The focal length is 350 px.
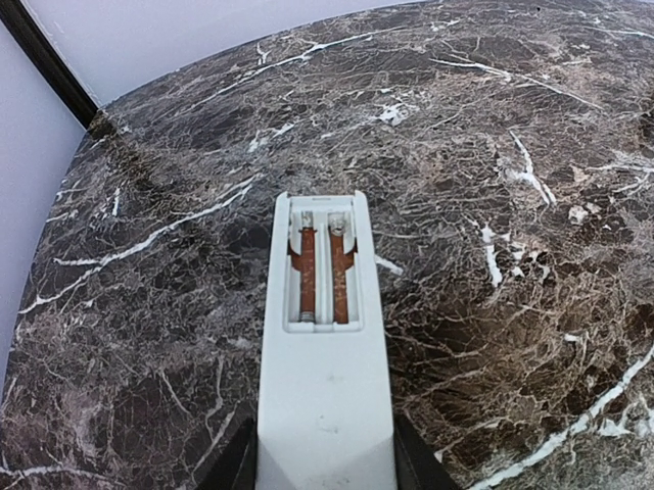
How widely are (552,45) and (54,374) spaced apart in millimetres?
570

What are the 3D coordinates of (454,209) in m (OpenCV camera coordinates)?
(0.084, -0.023, 0.205)

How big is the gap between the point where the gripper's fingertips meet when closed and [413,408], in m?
0.079

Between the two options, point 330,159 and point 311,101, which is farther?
point 311,101

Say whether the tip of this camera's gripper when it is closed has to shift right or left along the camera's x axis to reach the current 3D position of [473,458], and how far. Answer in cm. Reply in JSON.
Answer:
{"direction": "right", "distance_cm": 7.0}

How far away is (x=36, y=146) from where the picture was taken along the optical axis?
37.6 cm

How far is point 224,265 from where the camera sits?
0.227 metres

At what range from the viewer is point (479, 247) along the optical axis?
0.618 feet

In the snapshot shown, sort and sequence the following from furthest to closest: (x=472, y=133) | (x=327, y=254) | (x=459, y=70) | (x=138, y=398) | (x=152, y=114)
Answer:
(x=152, y=114) → (x=459, y=70) → (x=472, y=133) → (x=138, y=398) → (x=327, y=254)

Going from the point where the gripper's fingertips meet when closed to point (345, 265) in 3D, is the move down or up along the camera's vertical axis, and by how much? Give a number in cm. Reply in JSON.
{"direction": "up", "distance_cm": 4.8}

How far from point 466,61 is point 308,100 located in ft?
0.521

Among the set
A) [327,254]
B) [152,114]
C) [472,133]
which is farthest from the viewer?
[152,114]

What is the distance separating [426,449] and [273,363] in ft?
0.150

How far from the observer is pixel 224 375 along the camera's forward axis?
18.6 cm

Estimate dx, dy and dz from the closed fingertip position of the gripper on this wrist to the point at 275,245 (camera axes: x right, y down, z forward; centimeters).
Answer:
(-1.7, -5.4, 2.6)

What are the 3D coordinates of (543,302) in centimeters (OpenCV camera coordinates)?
(12.2, 3.0, 16.1)

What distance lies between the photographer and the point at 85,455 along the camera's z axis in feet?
0.571

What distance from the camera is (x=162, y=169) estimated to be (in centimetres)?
30.4

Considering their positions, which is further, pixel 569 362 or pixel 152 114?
pixel 152 114

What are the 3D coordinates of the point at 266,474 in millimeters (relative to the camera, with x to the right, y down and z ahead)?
(-13, 55, 72)

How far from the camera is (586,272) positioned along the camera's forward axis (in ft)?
0.529

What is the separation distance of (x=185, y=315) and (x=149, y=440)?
0.085m

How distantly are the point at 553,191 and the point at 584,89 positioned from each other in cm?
14.5

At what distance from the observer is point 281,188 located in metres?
0.250

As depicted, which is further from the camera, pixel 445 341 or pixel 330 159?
pixel 330 159

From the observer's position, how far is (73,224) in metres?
0.307

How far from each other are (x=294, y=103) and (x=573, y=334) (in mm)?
284
